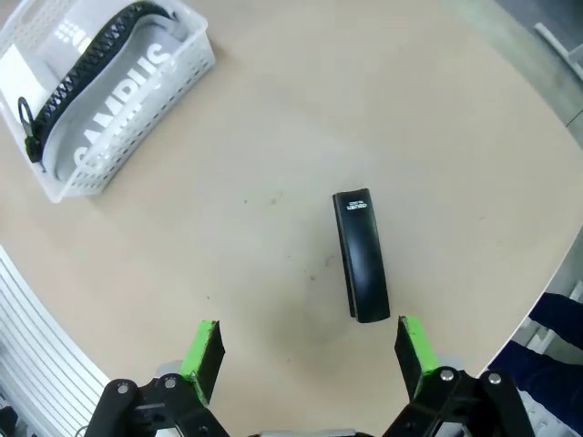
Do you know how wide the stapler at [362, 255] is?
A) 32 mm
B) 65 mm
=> A
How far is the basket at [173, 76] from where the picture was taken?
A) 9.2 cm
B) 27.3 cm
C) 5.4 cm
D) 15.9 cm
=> B
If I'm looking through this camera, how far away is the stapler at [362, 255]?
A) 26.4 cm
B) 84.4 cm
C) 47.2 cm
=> A
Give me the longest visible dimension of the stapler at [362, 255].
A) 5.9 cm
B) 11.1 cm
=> B
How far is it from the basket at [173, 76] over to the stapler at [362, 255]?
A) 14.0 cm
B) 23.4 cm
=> B
